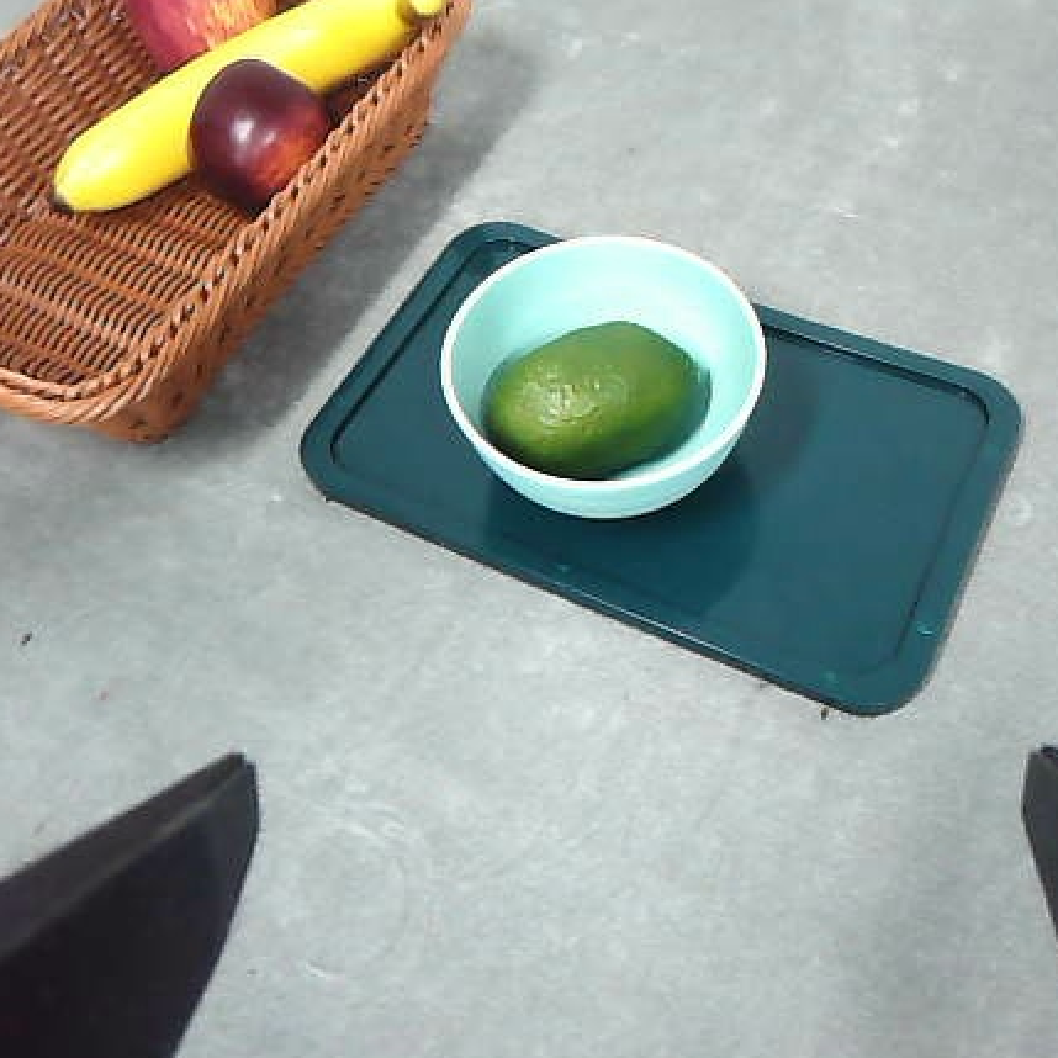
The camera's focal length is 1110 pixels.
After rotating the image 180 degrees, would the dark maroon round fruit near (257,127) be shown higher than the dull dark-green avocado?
no
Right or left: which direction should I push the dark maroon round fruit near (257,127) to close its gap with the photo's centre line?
right
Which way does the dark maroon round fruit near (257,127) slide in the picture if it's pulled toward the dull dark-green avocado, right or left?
right
